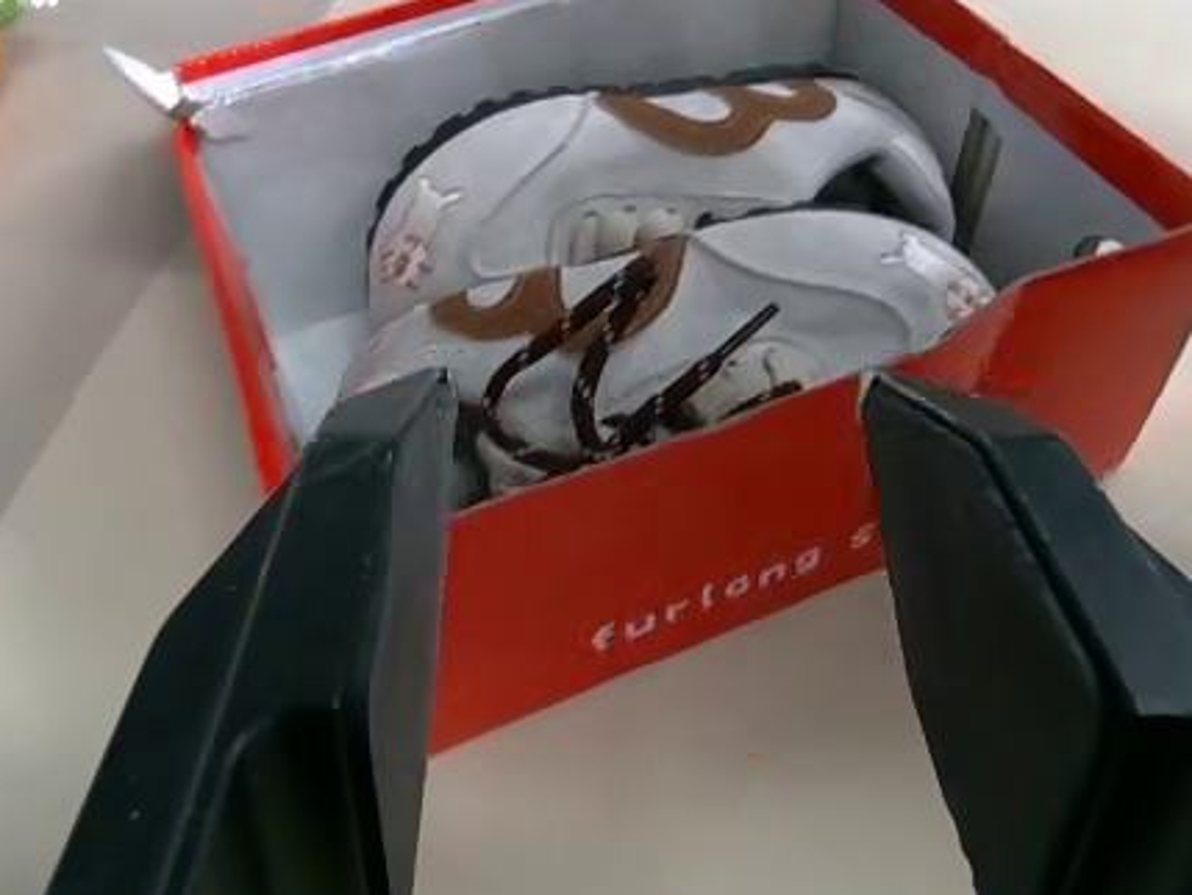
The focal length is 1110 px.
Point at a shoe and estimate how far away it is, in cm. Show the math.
Position in the image: (534, 179)
Opposite edges: (376, 221), (920, 138)
Size in pixels = √((920 - 376)² + (221 - 138)²) = 550 px
Physical size ≈ 14.6 cm
Depth = focal length · physical size / size in pixels = 1110 · 14.6 / 550 = 29.5 cm
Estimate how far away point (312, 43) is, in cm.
30.5
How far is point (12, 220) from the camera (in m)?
0.394
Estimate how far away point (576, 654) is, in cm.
23.6
